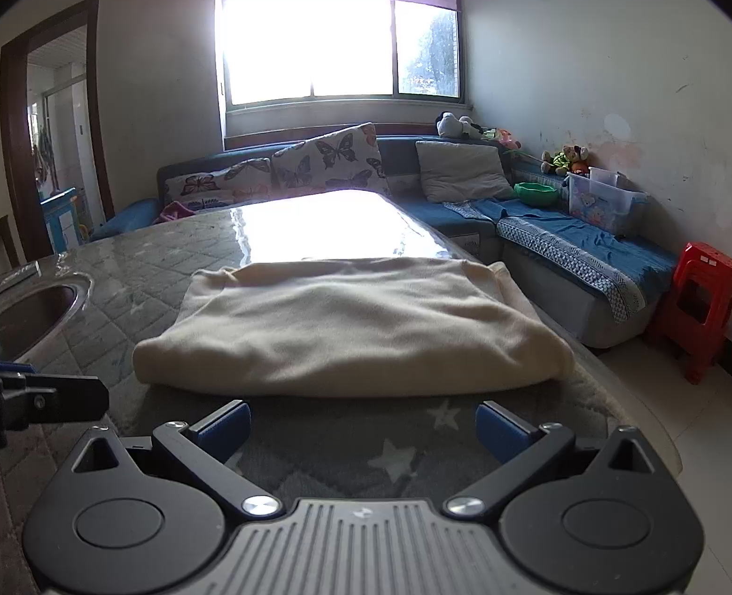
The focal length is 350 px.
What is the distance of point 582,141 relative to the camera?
5.502 ft

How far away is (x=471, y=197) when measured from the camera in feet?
6.292

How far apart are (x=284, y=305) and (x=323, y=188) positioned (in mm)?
1697

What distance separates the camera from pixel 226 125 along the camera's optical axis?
2.213m

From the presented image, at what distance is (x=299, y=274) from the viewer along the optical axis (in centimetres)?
29.1

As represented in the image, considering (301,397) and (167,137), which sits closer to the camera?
(301,397)

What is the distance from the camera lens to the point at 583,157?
1.656 m

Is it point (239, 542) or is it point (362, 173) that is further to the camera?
point (362, 173)

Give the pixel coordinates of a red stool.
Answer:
(701, 309)

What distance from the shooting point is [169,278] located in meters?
0.354

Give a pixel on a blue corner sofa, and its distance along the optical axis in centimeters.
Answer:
(573, 238), 133.1 centimeters

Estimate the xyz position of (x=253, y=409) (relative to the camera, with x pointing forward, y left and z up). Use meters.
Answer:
(0.185, 0.065, -0.063)

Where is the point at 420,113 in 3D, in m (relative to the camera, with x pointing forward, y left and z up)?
(2.610, -0.456, 1.545)

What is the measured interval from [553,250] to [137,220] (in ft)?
5.950

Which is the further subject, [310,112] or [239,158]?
[310,112]

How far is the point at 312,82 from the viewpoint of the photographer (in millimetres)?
2372

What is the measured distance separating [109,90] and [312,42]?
1.576 metres

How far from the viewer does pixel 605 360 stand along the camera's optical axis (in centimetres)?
115.8

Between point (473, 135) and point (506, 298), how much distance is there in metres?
2.248
